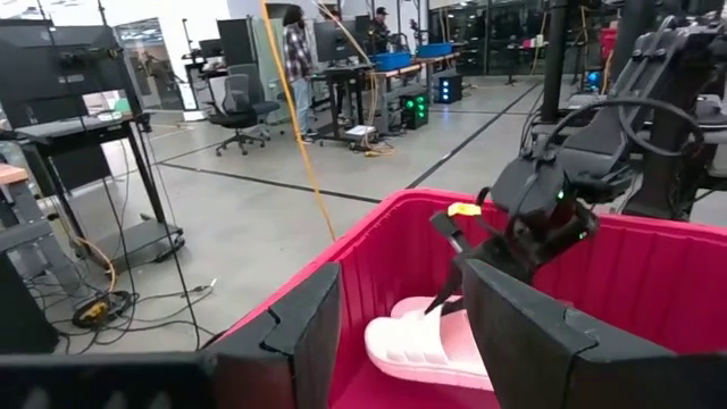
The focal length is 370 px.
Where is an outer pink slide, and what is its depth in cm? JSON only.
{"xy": [420, 345], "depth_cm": 44.2}
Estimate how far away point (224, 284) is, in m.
2.235
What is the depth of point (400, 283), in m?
0.618
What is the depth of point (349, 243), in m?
0.474
